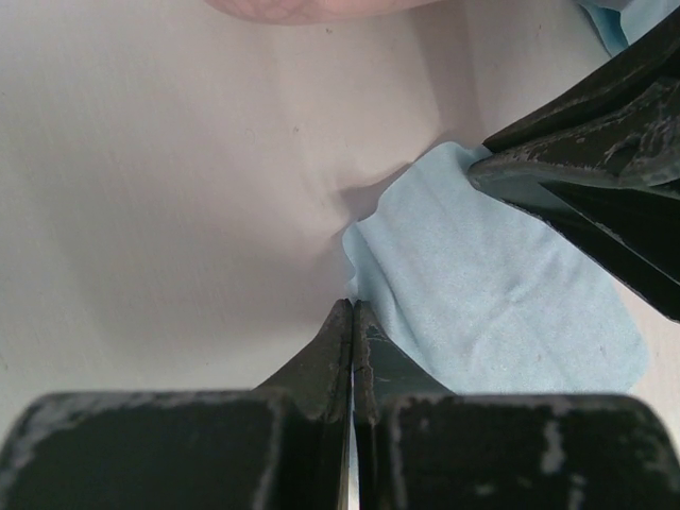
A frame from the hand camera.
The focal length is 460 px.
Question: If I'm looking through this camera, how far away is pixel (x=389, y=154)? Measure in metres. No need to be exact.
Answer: 0.15 metres

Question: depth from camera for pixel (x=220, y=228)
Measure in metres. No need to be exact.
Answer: 0.14 metres

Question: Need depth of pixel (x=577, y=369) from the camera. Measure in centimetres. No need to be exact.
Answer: 18 centimetres

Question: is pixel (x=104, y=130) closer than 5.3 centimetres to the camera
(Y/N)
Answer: N

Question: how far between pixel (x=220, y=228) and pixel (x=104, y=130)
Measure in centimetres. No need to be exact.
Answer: 4 centimetres

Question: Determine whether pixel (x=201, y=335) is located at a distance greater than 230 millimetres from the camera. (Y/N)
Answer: N

